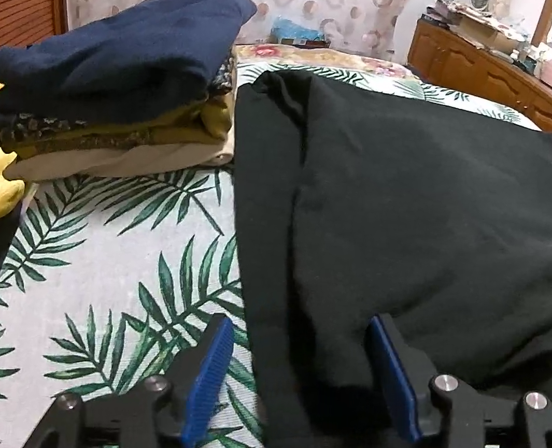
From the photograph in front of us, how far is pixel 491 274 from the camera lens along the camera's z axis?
14.9cm

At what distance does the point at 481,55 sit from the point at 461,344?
6.237 ft

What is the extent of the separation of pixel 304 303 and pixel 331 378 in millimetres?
35

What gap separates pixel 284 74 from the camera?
28.0 cm

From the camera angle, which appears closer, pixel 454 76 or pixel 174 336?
pixel 174 336

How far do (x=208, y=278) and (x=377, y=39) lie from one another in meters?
2.29

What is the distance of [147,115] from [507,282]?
222 millimetres

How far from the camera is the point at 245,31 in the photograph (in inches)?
69.82

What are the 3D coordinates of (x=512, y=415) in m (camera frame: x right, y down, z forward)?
(0.063, 0.051, 0.056)

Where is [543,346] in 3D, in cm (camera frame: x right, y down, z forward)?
(13.5, 6.1, 10.9)

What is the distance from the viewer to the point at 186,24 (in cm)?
17.7

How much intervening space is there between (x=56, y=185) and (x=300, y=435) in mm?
213

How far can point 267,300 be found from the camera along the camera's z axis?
14.0cm

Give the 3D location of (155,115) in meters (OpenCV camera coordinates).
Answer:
(-0.066, -0.060, 0.159)

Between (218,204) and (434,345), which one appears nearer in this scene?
(434,345)

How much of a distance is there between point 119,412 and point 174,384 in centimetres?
1.8

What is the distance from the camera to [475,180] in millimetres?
223

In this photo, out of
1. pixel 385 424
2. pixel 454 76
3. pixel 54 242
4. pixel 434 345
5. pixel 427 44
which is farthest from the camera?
pixel 427 44

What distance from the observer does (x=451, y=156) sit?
9.45 inches

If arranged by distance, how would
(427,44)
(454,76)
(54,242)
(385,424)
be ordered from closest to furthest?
(385,424), (54,242), (454,76), (427,44)

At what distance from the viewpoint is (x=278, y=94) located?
272mm

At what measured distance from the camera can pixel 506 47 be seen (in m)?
1.25
